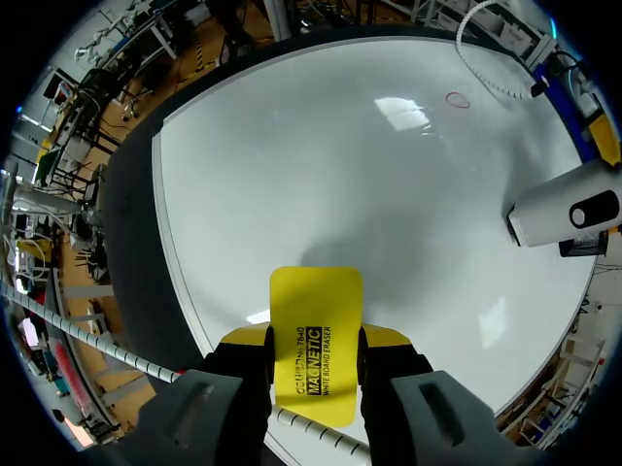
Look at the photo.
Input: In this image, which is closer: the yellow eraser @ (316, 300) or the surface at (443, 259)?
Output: The yellow eraser @ (316, 300)
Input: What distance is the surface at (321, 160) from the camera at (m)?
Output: 0.167 m
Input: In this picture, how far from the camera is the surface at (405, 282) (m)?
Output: 0.151 m
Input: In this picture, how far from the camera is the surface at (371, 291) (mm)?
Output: 152 mm
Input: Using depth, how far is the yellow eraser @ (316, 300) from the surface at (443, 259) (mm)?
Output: 122 mm
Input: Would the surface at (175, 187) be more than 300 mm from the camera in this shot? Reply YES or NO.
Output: NO
